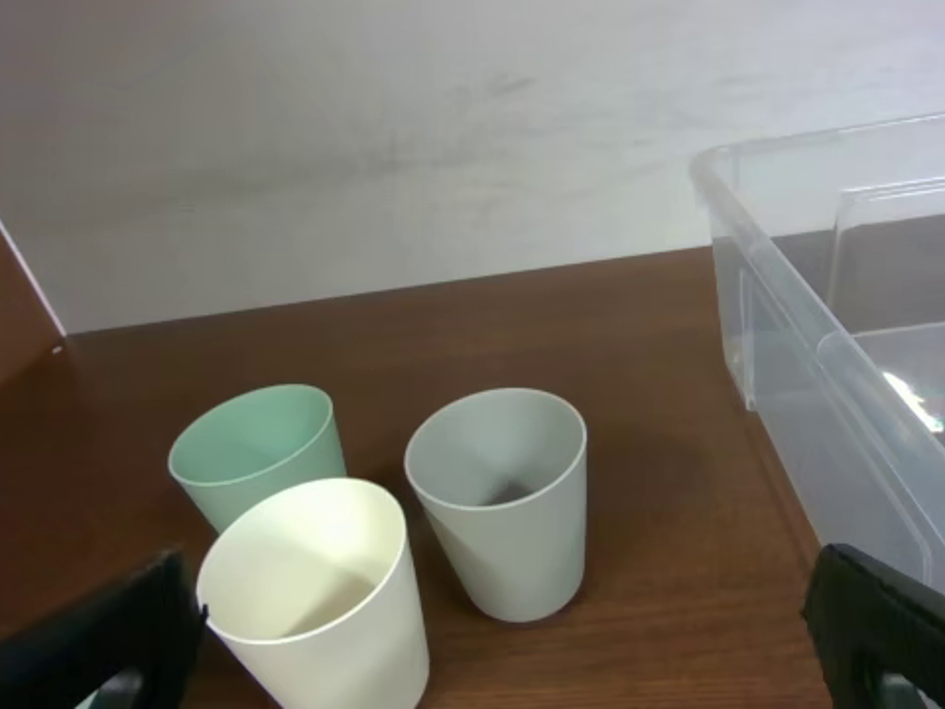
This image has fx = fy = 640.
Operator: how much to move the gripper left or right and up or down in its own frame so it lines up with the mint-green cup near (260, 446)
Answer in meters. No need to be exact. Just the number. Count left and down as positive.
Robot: [0.13, 0.12]
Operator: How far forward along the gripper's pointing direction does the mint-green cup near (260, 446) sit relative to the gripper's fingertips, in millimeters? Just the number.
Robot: 217
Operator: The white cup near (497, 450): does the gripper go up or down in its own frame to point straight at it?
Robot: down
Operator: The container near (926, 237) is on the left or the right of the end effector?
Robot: right
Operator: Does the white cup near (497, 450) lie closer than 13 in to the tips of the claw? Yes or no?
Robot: Yes
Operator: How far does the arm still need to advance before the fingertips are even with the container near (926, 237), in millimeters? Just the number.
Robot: 317
